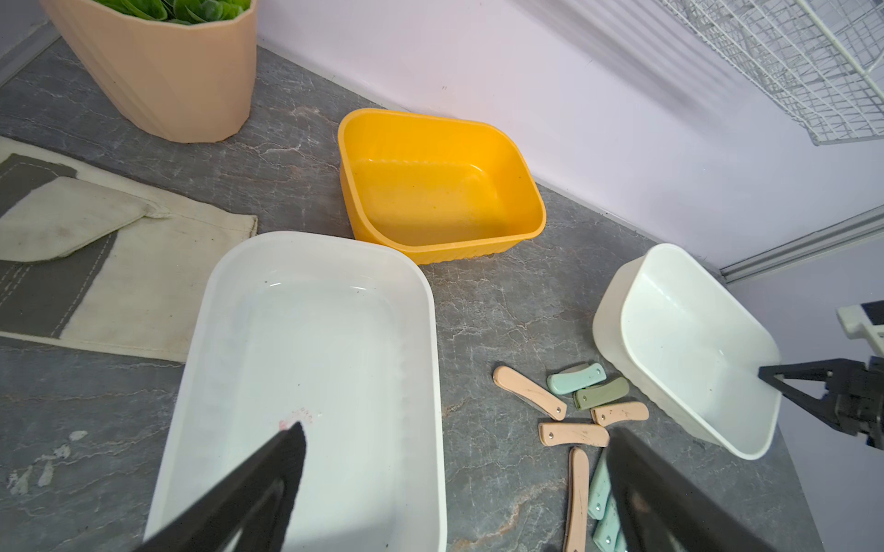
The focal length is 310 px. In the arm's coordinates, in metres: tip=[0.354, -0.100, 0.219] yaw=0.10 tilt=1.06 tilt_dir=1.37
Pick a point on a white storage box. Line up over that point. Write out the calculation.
White storage box: at (314, 343)
Where the gripper would land: (332, 455)
Gap right in the picture ≈ -0.030 m
Gap up in the picture ≈ 0.082 m
Picture right, in the arm's axes = (cos(yaw), sin(yaw)) = (cos(0.10), sin(0.10)) = (0.995, 0.100)
Picture up, in the arm's axes = (-sin(yaw), cos(yaw)) = (-0.100, 0.995)
Move = gap right × picture right + gap up × picture up = -0.030 × (0.995, 0.100) + 0.082 × (-0.100, 0.995) = (-0.038, 0.079) m
Goal = tip + move = (0.354, -0.100) + (-0.038, 0.079) = (0.316, -0.021) m
Distance to move = √((-0.038)² + 0.079²) = 0.088 m
Lined up before moving (within 0.02 m)? 0.088 ≥ 0.02, so no
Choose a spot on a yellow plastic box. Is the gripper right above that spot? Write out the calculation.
Yellow plastic box: at (437, 182)
Where the gripper would land: (332, 455)
Gap right in the picture ≈ 0.085 m
Gap up in the picture ≈ 0.305 m
Picture right, in the arm's axes = (cos(yaw), sin(yaw)) = (cos(0.10), sin(0.10)) = (0.995, 0.100)
Picture up, in the arm's axes = (-sin(yaw), cos(yaw)) = (-0.100, 0.995)
Move = gap right × picture right + gap up × picture up = 0.085 × (0.995, 0.100) + 0.305 × (-0.100, 0.995) = (0.054, 0.312) m
Goal = tip + move = (0.354, -0.100) + (0.054, 0.312) = (0.408, 0.212) m
Distance to move = √(0.054² + 0.312²) = 0.317 m
Lined up (within 0.02 m)? 0.317 ≥ 0.02, so no
